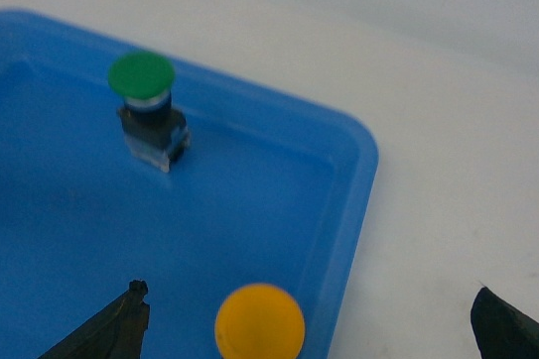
1. In the image from the wrist camera, what shift lines the gripper up on the yellow button at pixel (259, 327)? I need it in inches.
Correction is 0.6 inches to the left and 2.2 inches down.
2. How far forward of the tool tip is the yellow button at pixel (259, 327), along the tool axis? I need it in inches.
1.7 inches or so.
